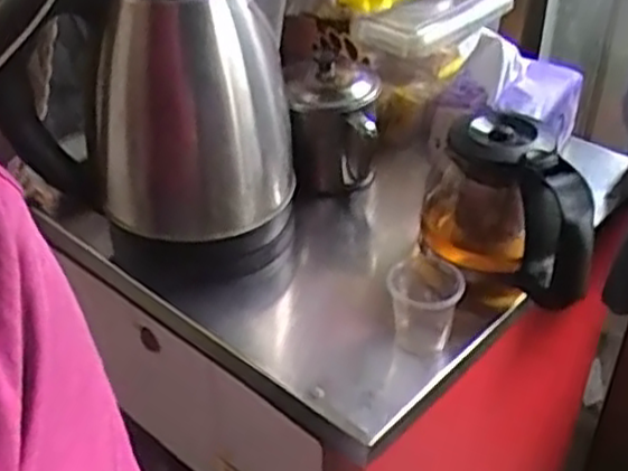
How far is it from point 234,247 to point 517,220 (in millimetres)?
221

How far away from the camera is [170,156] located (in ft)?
1.996

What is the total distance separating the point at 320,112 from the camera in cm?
73.0

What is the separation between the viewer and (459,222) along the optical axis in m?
0.650

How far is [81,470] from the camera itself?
25.5 cm

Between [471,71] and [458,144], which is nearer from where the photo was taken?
[458,144]

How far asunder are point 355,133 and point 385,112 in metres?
0.126

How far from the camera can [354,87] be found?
0.754m

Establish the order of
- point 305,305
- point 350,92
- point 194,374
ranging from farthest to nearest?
point 305,305
point 350,92
point 194,374

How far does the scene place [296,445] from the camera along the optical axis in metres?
0.584

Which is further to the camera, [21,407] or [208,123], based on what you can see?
[208,123]

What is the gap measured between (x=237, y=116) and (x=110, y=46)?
0.349 ft

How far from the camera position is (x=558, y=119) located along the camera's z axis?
2.513ft

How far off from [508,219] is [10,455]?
45.1cm

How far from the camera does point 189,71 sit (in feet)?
1.935

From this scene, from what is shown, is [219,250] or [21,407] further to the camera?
[219,250]

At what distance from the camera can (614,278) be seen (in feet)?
2.160

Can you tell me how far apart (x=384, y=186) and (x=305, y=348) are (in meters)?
0.223

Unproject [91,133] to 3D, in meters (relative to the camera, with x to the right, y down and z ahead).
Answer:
(-0.170, -0.078, 0.621)

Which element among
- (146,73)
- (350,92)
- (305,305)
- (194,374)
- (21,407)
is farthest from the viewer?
(305,305)

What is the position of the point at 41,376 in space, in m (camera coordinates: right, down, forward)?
(-0.077, 0.040, 0.232)

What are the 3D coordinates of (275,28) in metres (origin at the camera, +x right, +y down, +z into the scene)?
(-0.028, -0.155, 0.609)

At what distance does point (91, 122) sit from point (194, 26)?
0.111 meters
